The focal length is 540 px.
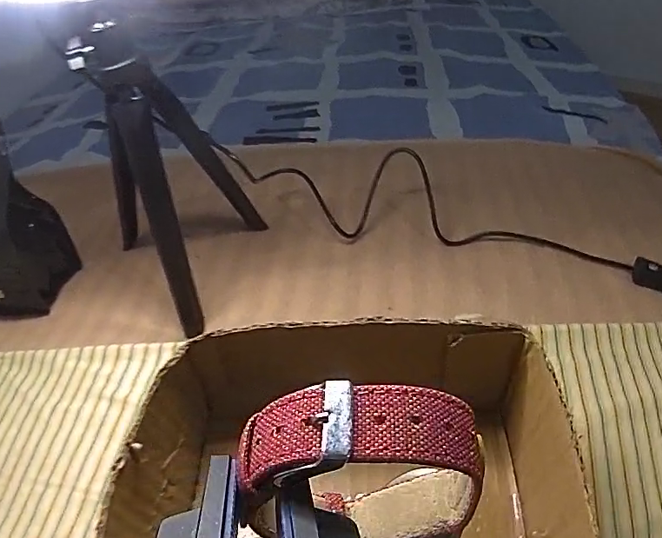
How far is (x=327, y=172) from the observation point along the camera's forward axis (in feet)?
1.54

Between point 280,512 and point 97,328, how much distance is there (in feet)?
0.97

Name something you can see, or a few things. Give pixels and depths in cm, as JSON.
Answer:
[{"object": "red fabric watch", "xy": [354, 442], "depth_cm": 9.4}, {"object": "box", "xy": [553, 416], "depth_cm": 19.9}]

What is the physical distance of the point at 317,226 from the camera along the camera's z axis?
412 mm

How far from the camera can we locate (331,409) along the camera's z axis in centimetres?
9.9

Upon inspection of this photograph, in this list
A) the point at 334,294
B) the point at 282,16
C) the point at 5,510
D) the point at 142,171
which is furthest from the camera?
the point at 282,16

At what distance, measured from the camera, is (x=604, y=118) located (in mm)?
561

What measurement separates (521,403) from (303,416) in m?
0.17

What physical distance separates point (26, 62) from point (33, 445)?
90.0 centimetres

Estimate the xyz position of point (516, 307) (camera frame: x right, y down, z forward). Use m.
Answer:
(0.119, 0.022, 0.329)

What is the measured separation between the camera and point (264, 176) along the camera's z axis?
47.7cm

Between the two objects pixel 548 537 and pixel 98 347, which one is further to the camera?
pixel 98 347

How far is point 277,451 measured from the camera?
0.327 feet

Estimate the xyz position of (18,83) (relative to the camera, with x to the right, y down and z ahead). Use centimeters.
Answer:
(-57.8, -37.7, 85.6)

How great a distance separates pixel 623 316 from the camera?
0.31 m

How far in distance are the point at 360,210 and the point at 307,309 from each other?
0.11 metres

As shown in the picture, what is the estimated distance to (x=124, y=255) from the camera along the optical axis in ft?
1.34

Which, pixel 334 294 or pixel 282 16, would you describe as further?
pixel 282 16
